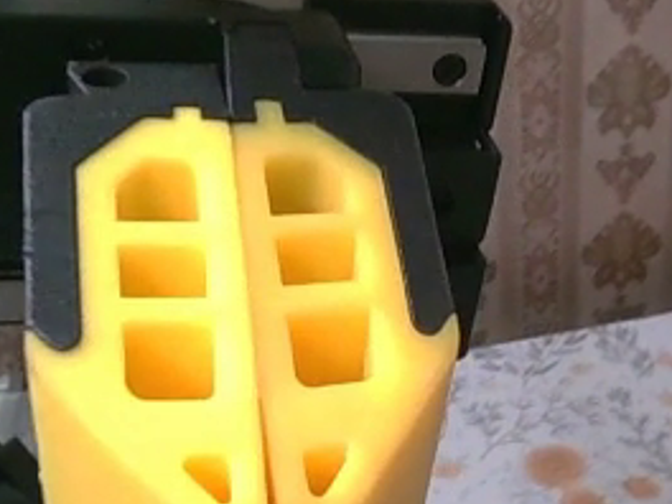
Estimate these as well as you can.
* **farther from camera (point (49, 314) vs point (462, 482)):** Point (462, 482).
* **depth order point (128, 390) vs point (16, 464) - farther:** Point (16, 464).
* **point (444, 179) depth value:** 18 centimetres.
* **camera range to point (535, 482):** 60 centimetres.
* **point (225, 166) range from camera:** 13 centimetres.
